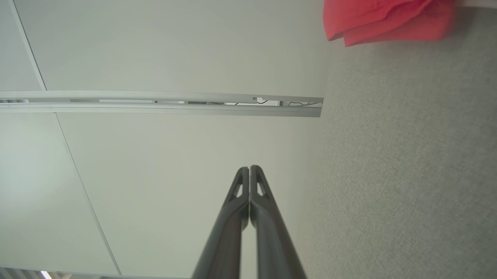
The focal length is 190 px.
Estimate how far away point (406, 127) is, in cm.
16.0
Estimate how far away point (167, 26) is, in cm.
58.9
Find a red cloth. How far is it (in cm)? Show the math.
Position in the image: (363, 20)
Edge pixels: (324, 23), (452, 23)
Apparent span = 452 − 324 = 128 px
Real span ≈ 10.7 cm
Depth = focal length × real span / apparent span = 190 × 10.7 / 128 = 15.9 cm
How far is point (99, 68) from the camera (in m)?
0.64
